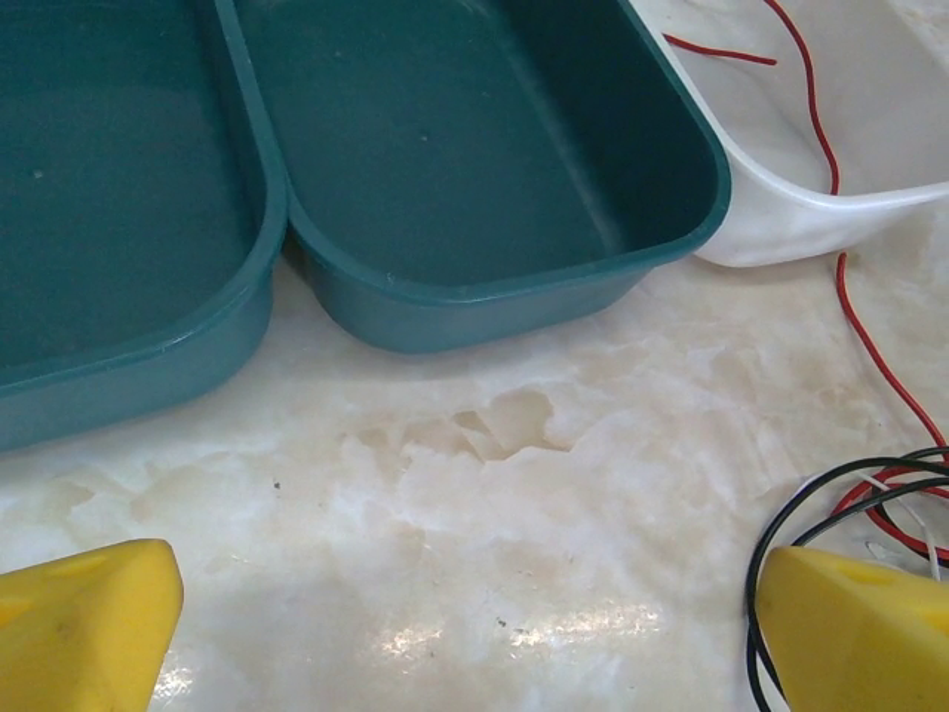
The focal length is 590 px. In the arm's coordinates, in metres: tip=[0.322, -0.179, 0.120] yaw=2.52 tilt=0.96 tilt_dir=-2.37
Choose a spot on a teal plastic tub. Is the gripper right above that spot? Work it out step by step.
Teal plastic tub: pixel (498, 159)
Spot straight below the gripper: (384, 618)
Offset right in the picture: about 0.038 m
Offset up in the picture: about 0.201 m
Picture right, in the arm's axes = (cos(yaw), sin(yaw)) = (cos(2.52), sin(2.52)) = (-0.813, 0.582)
Picture up, in the arm's axes = (-sin(yaw), cos(yaw)) = (-0.582, -0.813)
Move = offset right * picture right + offset up * picture up = 0.038 * (-0.813, 0.582) + 0.201 * (-0.582, -0.813) = (-0.148, -0.141) m
Goal = tip + move = (0.322, -0.179) + (-0.148, -0.141) = (0.174, -0.320) m
Distance to move = sqrt((-0.148)^2 + (-0.141)^2) = 0.204 m
Lined up (within 0.02 m)? 0.204 >= 0.02, so no
